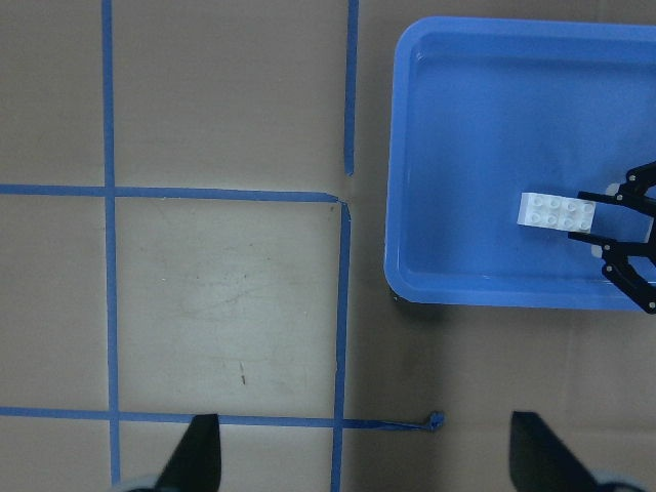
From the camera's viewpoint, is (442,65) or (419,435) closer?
(442,65)

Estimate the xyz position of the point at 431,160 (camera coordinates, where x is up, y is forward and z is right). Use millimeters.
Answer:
(85, 475, 99)

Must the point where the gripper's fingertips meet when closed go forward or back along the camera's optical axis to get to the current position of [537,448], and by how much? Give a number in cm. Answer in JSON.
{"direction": "back", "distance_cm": 3.4}

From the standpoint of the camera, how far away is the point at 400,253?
46.4 cm

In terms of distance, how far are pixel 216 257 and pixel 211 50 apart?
0.205m

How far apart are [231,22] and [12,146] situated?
0.254 metres

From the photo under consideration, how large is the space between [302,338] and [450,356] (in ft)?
0.512

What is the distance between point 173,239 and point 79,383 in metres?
0.188

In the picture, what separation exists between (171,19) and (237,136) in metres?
0.128

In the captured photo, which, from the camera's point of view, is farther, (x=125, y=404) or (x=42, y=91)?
(x=125, y=404)

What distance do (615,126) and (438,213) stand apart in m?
0.194

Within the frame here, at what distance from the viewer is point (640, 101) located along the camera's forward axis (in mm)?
466

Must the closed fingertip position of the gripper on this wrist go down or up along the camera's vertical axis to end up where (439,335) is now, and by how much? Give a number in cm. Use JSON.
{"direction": "down", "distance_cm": 3.6}

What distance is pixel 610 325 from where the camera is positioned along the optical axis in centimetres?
49.3

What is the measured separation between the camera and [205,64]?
0.467m

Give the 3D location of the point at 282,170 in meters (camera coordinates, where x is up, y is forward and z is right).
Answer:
(0.075, 0.478, -0.050)

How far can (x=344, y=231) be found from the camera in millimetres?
484

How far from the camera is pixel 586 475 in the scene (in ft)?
0.366

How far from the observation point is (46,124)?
47.4 centimetres

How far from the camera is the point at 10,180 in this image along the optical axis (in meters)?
0.481

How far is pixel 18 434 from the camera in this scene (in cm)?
51.1

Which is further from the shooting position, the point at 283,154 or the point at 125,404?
the point at 125,404

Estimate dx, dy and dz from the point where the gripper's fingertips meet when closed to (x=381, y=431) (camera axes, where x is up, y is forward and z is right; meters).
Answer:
(-0.141, 0.347, 0.041)

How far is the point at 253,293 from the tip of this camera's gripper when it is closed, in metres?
0.345

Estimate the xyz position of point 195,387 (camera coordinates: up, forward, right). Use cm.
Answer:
(-15.2, 50.4, -14.6)
